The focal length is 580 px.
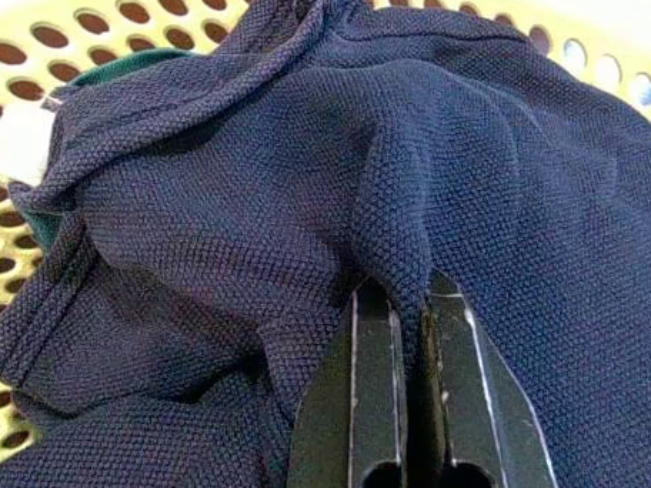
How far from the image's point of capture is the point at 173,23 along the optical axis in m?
0.166

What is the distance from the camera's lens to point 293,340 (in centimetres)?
9.4

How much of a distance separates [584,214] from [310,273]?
0.060 metres

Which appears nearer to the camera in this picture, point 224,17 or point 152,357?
point 152,357

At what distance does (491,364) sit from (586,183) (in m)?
0.068

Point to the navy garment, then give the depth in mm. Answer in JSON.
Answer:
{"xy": [366, 190], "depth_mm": 94}

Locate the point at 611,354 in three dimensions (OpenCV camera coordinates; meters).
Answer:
(0.051, 0.020, 0.100)

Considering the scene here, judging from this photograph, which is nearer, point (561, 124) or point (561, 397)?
point (561, 397)

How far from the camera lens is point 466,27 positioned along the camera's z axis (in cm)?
15.4

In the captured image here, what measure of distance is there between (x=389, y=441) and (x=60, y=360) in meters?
0.095

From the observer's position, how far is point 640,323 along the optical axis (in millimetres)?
105

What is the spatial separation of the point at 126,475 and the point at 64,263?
0.059 metres

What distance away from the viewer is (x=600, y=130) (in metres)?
0.142

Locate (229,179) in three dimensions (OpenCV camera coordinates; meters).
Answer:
(-0.019, -0.013, 0.114)

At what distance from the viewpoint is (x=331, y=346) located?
0.079 m

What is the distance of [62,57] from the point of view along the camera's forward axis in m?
0.158

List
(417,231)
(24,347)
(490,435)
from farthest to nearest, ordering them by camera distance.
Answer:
(24,347) > (417,231) > (490,435)

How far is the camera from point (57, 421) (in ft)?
0.441
